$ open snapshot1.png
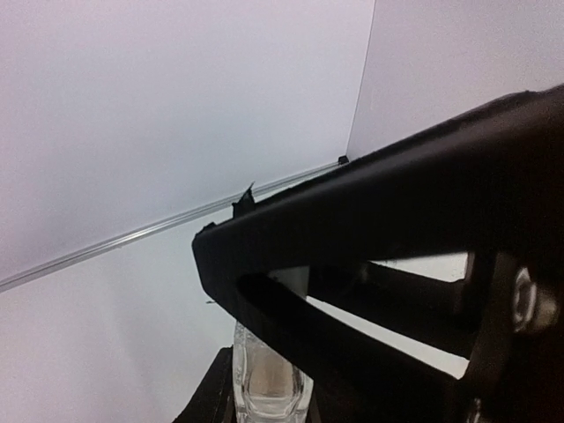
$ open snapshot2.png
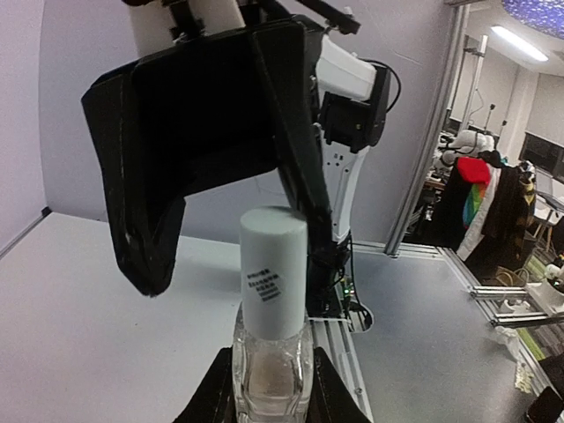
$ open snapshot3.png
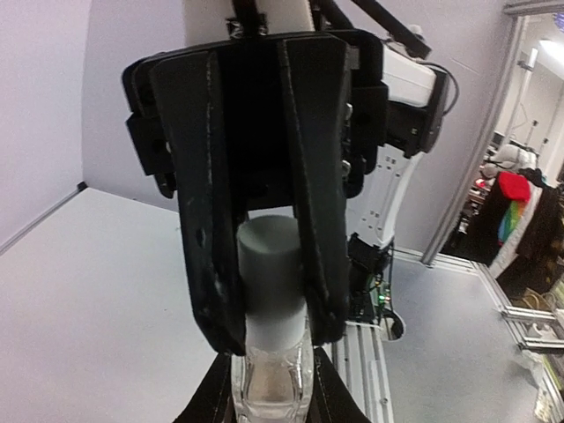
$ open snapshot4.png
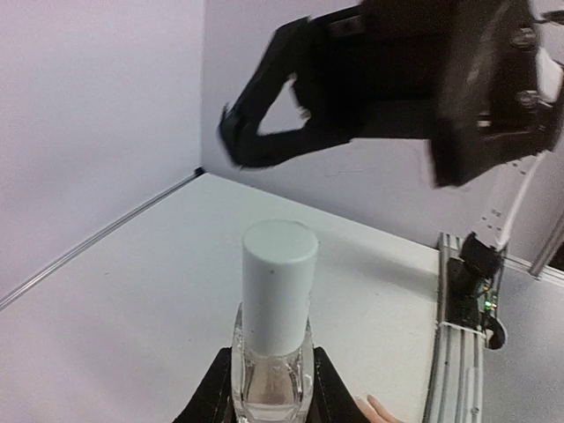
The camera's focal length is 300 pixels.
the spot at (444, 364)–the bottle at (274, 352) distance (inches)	19.1
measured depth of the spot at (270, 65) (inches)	4.0
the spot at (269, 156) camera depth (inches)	4.1
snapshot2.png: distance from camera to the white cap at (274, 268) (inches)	2.5
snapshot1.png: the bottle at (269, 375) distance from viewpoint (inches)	2.7
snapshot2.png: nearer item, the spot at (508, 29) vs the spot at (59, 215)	spot at (59, 215)
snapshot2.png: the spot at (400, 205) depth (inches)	31.4
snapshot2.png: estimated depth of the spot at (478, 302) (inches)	26.5
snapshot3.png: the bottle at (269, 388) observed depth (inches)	2.6
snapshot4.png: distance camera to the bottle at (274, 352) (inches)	2.7
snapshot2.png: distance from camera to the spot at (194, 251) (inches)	28.2
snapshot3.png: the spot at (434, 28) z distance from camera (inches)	21.0
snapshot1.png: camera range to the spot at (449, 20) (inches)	19.8
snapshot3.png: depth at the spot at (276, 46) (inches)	3.4
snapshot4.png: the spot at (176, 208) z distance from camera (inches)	28.8
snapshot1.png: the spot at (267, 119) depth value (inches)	24.5
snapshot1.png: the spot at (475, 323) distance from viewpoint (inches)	2.4
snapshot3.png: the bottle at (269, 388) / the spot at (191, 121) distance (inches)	2.7
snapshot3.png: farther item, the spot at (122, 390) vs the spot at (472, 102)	spot at (472, 102)
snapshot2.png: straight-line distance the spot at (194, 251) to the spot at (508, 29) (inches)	187.7
